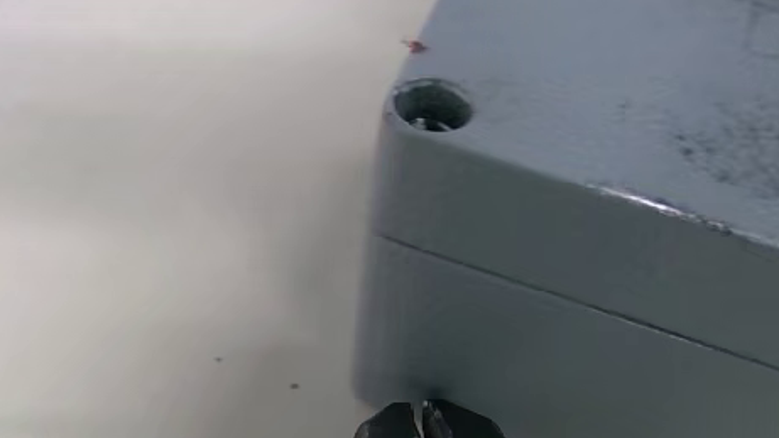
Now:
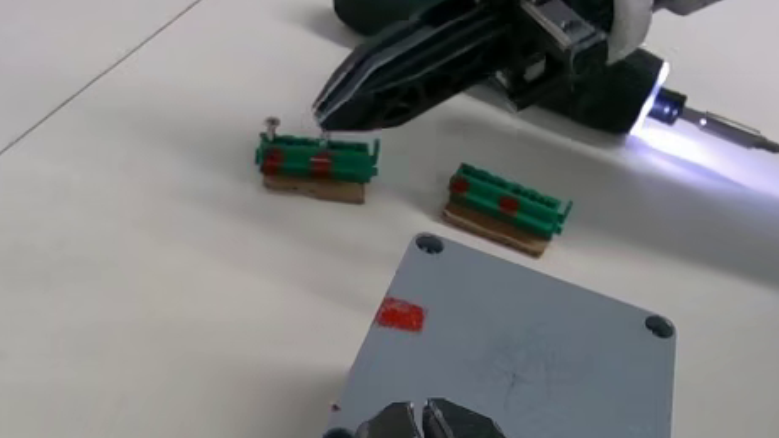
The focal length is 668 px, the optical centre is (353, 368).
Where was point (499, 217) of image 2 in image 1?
out of view
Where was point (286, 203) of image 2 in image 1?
out of view
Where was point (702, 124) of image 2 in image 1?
out of view
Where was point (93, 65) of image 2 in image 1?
out of view
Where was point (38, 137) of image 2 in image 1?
out of view
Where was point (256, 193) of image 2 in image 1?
out of view
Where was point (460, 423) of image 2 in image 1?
on the gripper
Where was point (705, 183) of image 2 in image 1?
out of view
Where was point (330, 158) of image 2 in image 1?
out of view
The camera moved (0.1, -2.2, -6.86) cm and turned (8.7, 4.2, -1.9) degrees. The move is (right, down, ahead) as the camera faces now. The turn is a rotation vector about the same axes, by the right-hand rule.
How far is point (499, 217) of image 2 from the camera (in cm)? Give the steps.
Same point in image 1: out of view, so can't triangulate
Depth ≈ 24.1 cm
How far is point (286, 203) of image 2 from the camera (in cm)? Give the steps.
Same point in image 1: out of view, so can't triangulate
Depth ≈ 23.8 cm
